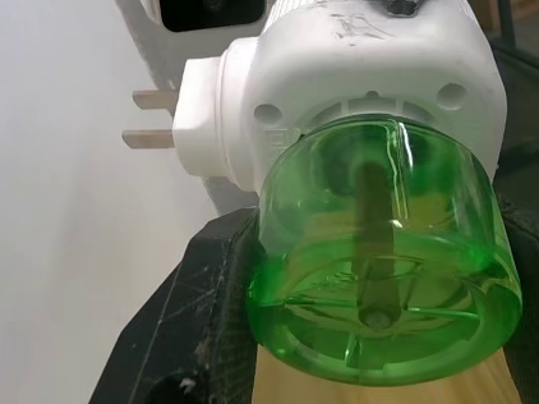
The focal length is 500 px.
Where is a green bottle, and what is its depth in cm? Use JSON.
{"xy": [385, 285], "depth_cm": 7.3}
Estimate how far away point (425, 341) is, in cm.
7.9
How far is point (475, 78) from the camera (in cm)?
9.1
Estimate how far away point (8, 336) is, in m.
0.24
